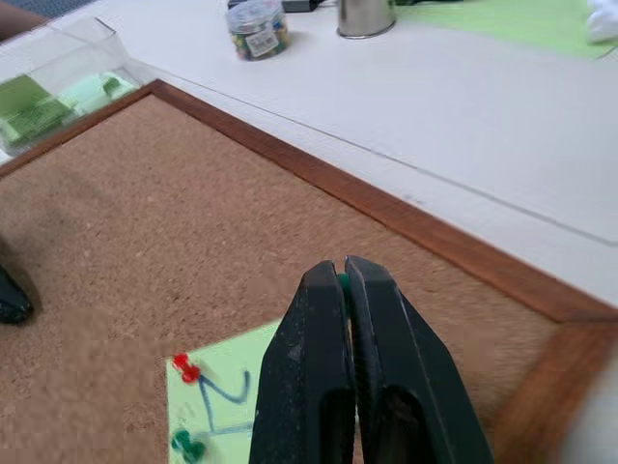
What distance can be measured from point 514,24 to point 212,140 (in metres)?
0.284

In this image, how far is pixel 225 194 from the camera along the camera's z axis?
0.235 meters

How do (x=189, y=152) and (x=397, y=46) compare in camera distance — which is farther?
(x=397, y=46)

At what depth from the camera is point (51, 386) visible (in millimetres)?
169

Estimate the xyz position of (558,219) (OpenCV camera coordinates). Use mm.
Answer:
(128, -6, 189)

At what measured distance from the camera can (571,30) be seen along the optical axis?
1.017ft

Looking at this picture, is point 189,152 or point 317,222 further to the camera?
point 189,152

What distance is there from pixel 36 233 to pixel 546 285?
0.946 ft

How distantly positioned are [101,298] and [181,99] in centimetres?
20.1

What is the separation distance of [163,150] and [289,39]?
200 millimetres

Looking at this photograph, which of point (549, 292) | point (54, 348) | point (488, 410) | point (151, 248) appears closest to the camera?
point (488, 410)

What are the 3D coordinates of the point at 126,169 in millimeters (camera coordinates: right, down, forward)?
(-129, -46, 276)

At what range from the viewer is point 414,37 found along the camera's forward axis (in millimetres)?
354

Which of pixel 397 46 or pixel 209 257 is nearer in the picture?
pixel 209 257

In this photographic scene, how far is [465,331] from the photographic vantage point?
0.502 feet

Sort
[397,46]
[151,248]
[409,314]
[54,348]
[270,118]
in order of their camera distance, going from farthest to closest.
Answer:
1. [397,46]
2. [270,118]
3. [151,248]
4. [54,348]
5. [409,314]

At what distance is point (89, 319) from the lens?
0.622ft

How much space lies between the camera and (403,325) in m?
0.070

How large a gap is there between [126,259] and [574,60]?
340 millimetres

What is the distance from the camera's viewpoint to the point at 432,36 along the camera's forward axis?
0.349 metres

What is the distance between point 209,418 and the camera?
14.8 cm

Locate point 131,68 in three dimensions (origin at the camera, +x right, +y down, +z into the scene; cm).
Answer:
(-19.7, -18.8, 43.3)

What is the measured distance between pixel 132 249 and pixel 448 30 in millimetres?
332
